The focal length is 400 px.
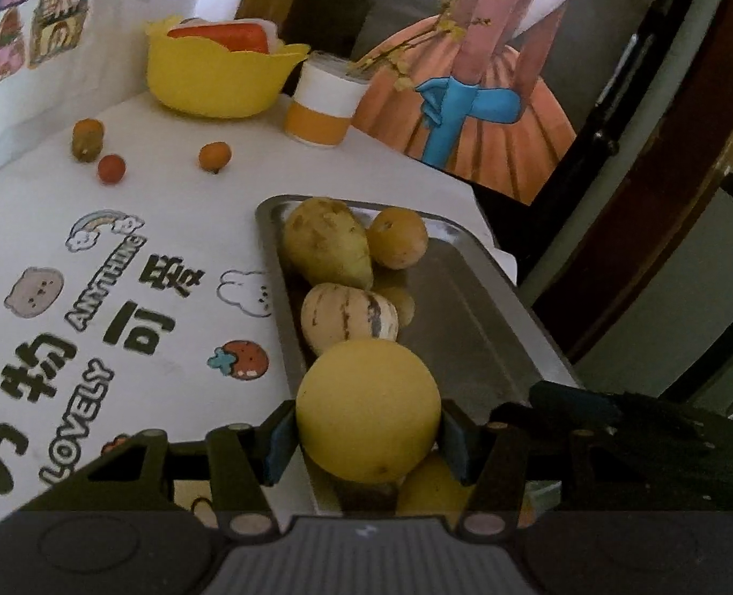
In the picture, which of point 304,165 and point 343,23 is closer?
point 304,165

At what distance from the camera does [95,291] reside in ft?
0.597

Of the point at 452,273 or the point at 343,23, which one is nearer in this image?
the point at 452,273

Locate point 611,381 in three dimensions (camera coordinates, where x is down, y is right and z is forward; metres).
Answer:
(0.175, 0.527, 0.725)

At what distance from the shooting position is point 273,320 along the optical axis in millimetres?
222

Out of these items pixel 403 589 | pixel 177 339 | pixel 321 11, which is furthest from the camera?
pixel 321 11

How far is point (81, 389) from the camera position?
0.141 m

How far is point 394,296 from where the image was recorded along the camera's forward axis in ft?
0.797

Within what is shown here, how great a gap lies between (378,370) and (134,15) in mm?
467

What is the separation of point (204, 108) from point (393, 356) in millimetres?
381

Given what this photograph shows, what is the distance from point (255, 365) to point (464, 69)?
2.631ft

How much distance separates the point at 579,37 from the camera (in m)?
0.681

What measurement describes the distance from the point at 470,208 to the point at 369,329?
0.372 meters

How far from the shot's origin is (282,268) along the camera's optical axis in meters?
0.251

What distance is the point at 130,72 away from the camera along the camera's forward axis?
360mm

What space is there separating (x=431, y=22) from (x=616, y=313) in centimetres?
74.2

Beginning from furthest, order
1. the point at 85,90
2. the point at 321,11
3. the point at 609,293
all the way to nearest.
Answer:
the point at 609,293
the point at 321,11
the point at 85,90

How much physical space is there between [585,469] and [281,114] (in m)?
0.544

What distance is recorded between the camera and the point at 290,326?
0.208 m

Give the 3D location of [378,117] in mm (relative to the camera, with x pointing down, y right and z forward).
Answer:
(-392, 26, 800)

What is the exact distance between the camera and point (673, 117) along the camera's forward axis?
67.7 centimetres

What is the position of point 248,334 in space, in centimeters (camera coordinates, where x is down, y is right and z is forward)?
(2.0, -6.3, 20.7)
